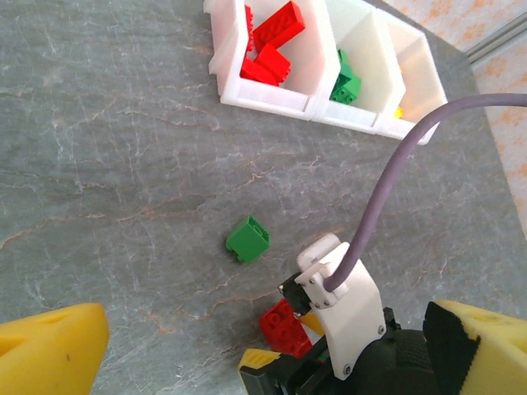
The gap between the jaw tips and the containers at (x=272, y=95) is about 0.30m.
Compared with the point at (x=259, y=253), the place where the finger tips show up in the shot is lower.
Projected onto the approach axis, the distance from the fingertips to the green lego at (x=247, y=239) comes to 0.19m.
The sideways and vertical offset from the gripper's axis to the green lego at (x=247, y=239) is 0.02m left and 0.10m down.
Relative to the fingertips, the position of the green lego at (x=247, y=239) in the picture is higher.
